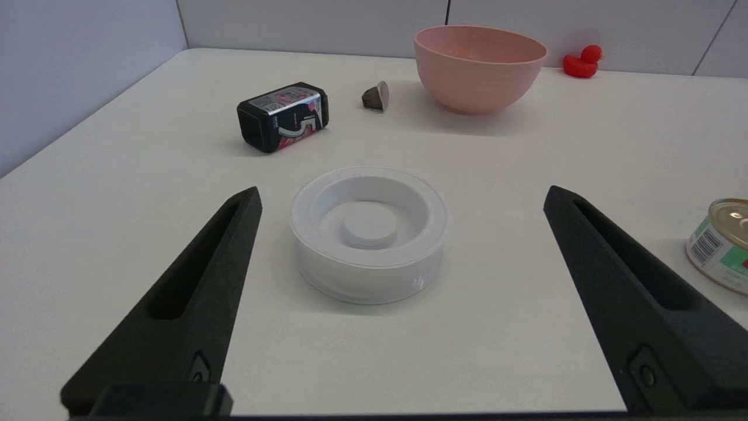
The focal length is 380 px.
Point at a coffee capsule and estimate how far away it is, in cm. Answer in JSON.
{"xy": [376, 96], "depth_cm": 43.4}
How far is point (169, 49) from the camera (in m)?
0.548
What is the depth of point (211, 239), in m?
0.094
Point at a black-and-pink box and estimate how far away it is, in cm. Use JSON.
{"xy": [283, 116], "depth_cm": 34.8}
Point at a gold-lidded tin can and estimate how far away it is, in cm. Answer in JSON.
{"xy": [720, 242], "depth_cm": 24.8}
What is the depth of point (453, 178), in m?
0.340
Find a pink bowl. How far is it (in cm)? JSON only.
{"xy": [478, 68], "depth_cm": 37.1}
